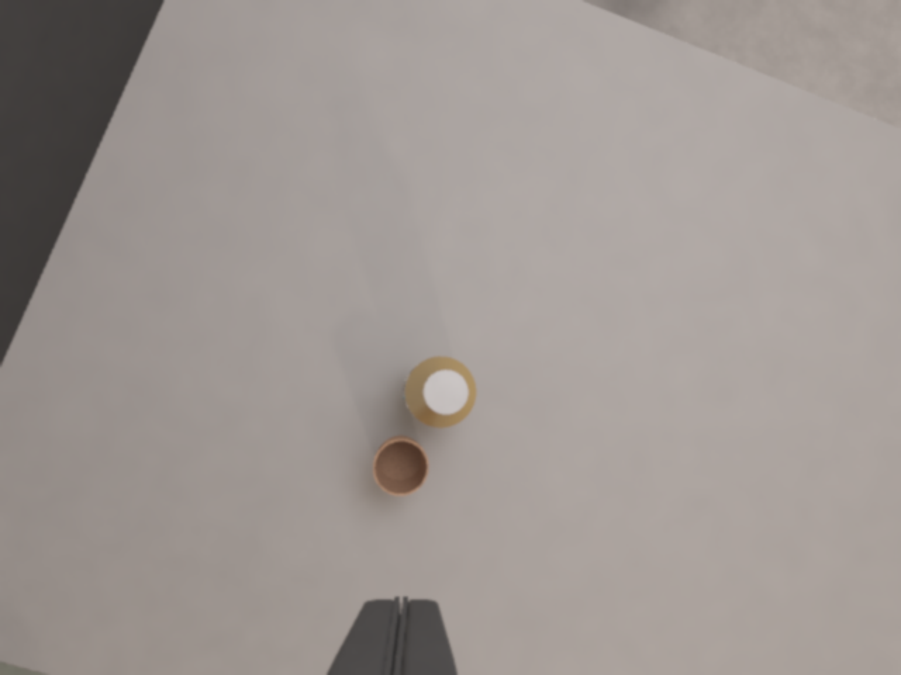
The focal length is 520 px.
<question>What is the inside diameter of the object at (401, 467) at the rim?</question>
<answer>About 4.1 cm.</answer>
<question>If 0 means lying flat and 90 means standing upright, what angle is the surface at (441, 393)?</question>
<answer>About 0 deg.</answer>
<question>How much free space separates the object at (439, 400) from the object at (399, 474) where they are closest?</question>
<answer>About 1.7 cm.</answer>
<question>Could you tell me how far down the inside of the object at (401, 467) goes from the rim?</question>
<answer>About 5.2 cm.</answer>
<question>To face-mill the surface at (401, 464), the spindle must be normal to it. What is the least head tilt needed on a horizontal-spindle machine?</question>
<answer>About 90 deg.</answer>
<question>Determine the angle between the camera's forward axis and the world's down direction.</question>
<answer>About 9 deg.</answer>
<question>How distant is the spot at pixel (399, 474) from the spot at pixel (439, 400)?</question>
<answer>About 14.0 cm.</answer>
